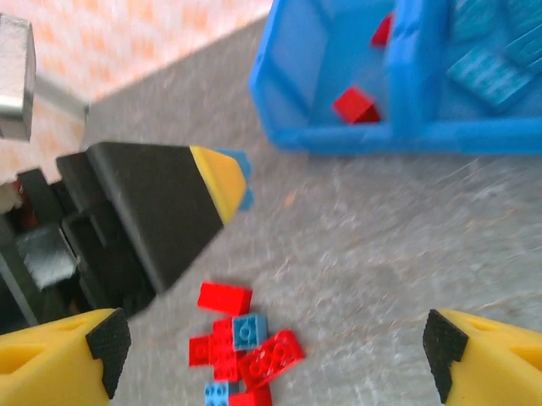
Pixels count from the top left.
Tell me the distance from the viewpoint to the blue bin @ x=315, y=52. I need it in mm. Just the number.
429
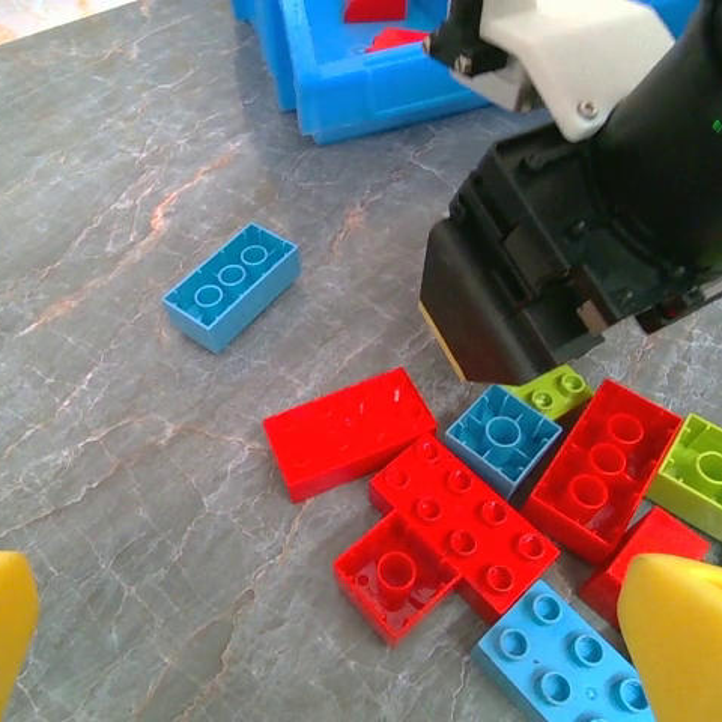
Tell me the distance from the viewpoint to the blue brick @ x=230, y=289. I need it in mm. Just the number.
279
